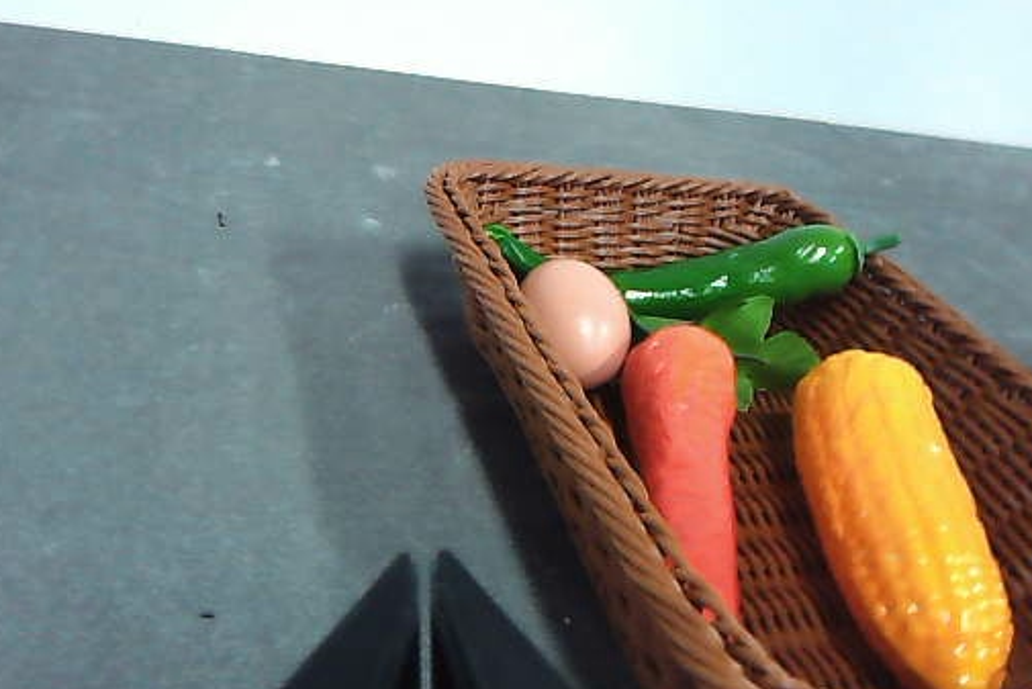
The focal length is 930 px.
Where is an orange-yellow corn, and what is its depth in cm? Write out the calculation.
Position in the image: (898, 526)
Edges: (828, 556), (973, 502)
Size in pixels = √((973 − 828)² + (556 − 502)²) = 155 px
Physical size ≈ 4.4 cm
Depth = focal length × physical size ÷ size in pixels = 930 × 4.4 ÷ 155 = 26.4 cm
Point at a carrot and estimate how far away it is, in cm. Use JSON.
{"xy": [677, 379], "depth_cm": 31.9}
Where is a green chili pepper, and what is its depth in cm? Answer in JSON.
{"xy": [812, 260], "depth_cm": 39.6}
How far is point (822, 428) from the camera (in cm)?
31.5
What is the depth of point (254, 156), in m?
0.540
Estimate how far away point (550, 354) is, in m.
0.286
